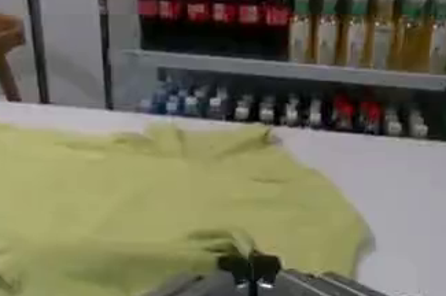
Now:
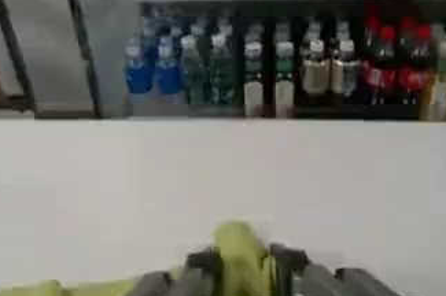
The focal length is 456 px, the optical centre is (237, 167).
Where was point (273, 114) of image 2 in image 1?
hidden
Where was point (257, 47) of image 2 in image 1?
[245, 111]
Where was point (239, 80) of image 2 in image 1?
hidden
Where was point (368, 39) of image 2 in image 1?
[334, 113]
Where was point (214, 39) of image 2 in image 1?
[212, 101]
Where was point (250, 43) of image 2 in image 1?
[241, 107]
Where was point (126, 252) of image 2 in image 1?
[129, 159]
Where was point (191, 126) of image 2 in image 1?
[174, 120]
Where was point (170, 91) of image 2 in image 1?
hidden
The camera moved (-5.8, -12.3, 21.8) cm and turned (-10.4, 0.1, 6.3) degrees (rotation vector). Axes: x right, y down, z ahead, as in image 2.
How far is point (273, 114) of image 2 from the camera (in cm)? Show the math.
In image 1: hidden, so can't triangulate
Depth by eye ≈ 114.3 cm
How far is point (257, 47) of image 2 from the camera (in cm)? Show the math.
In image 1: (245, 111)
Lens distortion: small
Without the rotation = (245, 111) rotated by (10.4, -0.1, -6.3) degrees = (233, 24)
Disparity in x = 233 - 257 = -24 px
Pixels from centre = 233 - 237 = -4 px
Depth = (focal length · move right - pixels from centre · move ahead) / disparity = (456 · (-5.8) - (-4) · 21.8) / (-24) = (-2644.8 - (-87.2)) / (-24) = -2557.6 / (-24) = 106.6 cm
